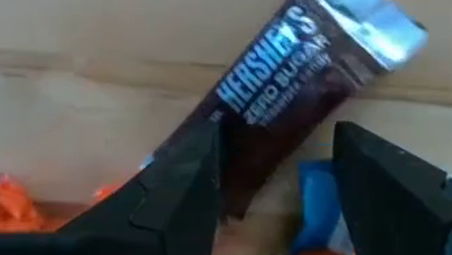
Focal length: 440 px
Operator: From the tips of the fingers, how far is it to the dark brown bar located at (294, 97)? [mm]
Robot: Approximately 13 mm.
